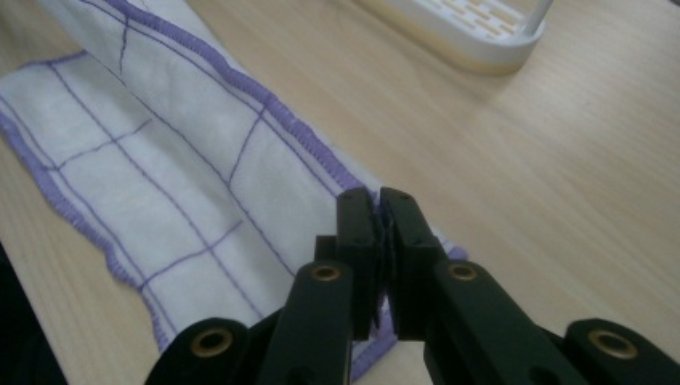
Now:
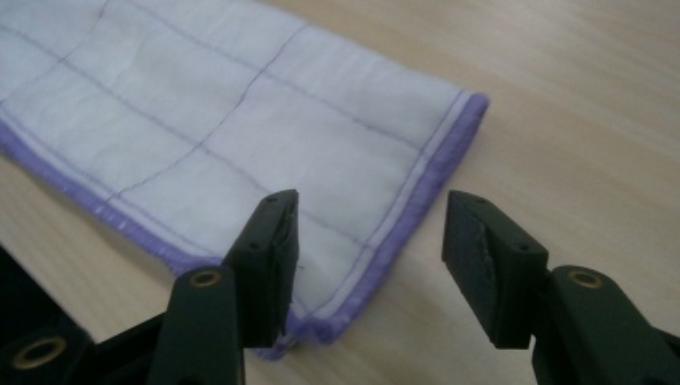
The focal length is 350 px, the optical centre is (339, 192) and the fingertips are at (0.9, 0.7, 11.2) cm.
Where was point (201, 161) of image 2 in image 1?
[207, 261]
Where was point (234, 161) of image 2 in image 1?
[232, 273]
